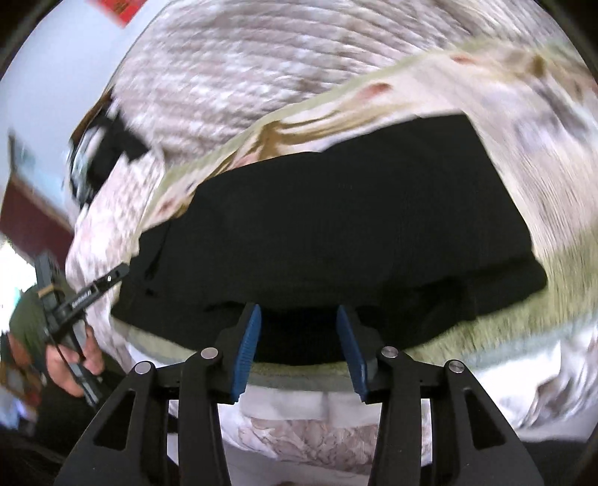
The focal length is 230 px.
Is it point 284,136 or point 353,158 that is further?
point 284,136

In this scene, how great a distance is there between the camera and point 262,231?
0.597 ft

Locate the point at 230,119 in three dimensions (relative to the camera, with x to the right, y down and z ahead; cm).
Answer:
(-16.4, -32.2, 48.2)

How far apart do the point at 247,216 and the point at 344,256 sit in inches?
4.07

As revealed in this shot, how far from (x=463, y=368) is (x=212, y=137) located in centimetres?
64.2

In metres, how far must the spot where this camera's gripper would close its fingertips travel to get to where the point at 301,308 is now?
0.005

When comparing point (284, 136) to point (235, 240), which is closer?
point (235, 240)

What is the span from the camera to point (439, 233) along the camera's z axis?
115 mm

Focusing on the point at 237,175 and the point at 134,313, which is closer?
the point at 237,175

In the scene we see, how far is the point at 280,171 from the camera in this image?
8.12 inches

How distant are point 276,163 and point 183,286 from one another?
160 mm

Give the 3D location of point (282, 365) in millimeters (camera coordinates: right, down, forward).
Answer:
(-10, 79, 145)

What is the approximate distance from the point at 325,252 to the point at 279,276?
1.37 inches

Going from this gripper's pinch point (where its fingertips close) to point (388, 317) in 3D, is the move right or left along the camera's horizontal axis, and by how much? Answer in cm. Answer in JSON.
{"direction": "right", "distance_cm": 4.9}

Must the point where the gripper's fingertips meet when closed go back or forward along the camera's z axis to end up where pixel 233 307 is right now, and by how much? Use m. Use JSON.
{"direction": "forward", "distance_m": 0.044}

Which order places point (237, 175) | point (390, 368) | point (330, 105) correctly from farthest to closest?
point (330, 105)
point (237, 175)
point (390, 368)

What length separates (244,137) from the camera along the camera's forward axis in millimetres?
440

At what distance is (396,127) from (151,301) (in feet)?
1.165

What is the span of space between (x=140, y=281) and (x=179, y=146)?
42.7 centimetres

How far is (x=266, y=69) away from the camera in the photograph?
386mm

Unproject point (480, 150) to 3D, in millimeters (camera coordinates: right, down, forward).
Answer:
(137, -75, 120)

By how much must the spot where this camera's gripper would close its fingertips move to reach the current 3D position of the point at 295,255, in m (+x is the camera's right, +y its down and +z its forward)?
(-0.003, -0.033, 0.024)

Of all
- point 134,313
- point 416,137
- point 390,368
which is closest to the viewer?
point 390,368

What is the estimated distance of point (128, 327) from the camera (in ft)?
0.970

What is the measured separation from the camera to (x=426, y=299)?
0.367 ft

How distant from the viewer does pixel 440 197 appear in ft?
0.403

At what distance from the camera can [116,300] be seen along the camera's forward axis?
0.379 meters
